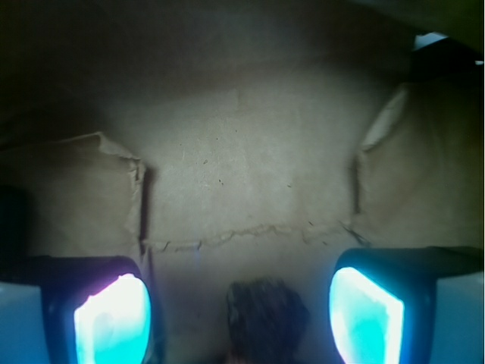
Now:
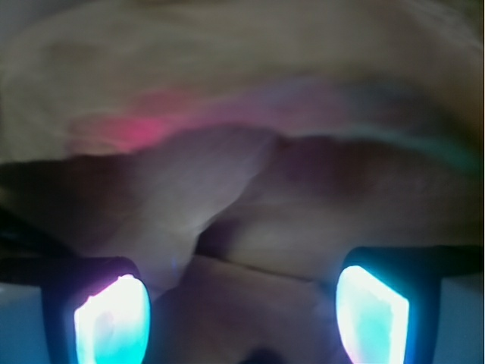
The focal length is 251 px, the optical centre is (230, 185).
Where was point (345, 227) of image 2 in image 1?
[131, 112]
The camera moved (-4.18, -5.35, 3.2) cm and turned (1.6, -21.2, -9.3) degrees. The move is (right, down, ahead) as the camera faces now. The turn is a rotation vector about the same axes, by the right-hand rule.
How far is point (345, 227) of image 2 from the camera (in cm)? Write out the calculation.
In image 1: (131, 112)
Lens distortion: small
With the camera's turn undone = (131, 112) rotated by (-1.6, 21.2, 9.3) degrees = (240, 117)
Shift in y = 117 - 227 = -110 px
Pixels from centre = 117 - 185 = -68 px
Depth = (focal length × move down - pixels from centre × move ahead) / shift = (251 × (-5.35) - (-68) × 3.2) / (-110) = (-1342.85 - (-217.6)) / (-110) = -1125.25 / (-110) = 10.2 cm
